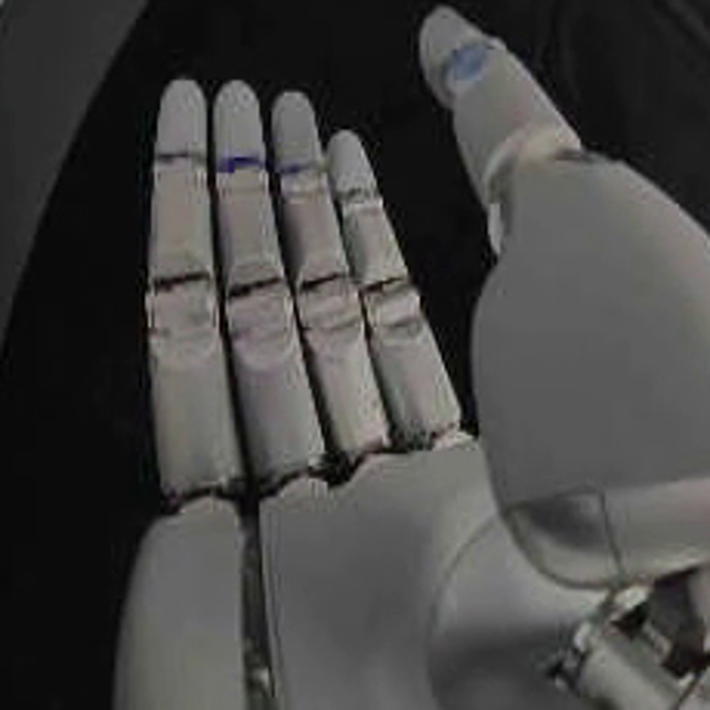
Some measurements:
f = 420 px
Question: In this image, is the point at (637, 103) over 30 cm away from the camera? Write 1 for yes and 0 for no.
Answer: 1

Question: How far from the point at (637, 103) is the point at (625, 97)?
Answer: 3.7 cm

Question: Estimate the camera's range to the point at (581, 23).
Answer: 61.8 cm

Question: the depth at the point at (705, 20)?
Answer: 65.1 cm

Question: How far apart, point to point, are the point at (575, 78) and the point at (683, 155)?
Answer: 32.1 cm

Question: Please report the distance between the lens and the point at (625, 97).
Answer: 63.5 cm

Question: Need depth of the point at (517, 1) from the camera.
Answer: 60.3 cm

